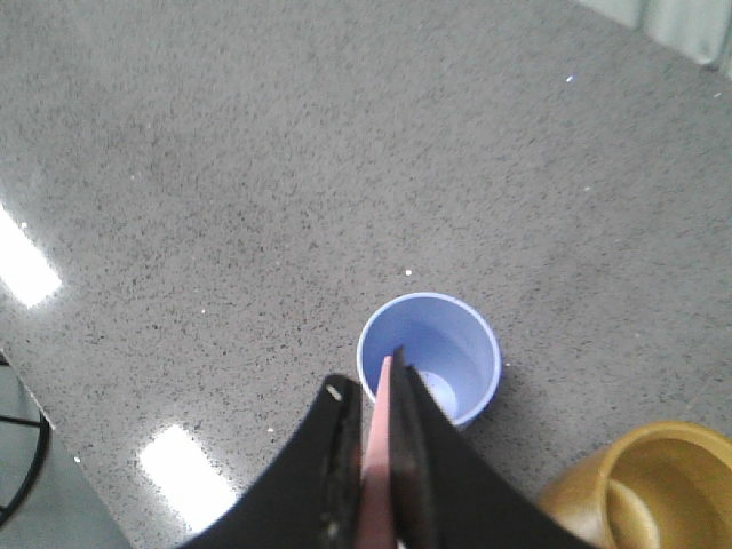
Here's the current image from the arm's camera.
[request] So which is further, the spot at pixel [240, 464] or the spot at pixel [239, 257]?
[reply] The spot at pixel [239, 257]
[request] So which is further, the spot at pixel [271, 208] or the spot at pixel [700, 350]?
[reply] The spot at pixel [271, 208]
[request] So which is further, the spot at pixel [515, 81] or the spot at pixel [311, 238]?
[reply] The spot at pixel [515, 81]
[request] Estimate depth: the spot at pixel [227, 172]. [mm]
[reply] 517 mm
